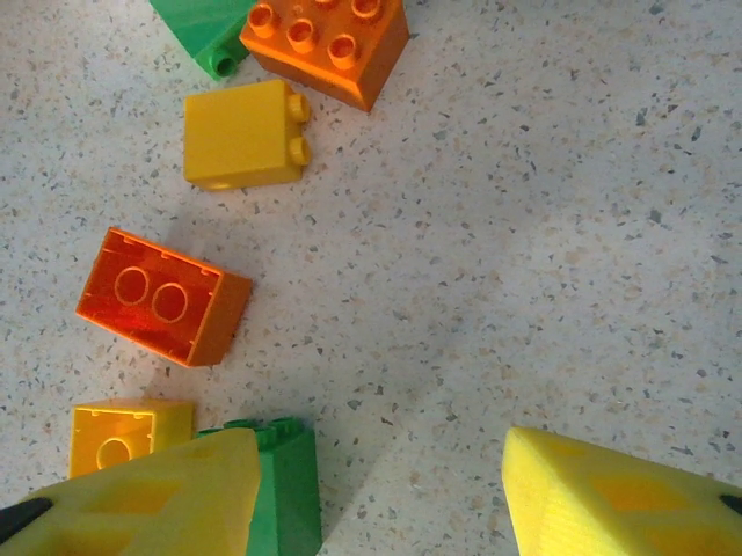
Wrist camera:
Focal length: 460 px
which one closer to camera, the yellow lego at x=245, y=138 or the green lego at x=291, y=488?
the green lego
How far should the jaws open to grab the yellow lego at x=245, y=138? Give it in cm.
4.2 centimeters
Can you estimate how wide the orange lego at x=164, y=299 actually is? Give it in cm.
3.1 centimeters
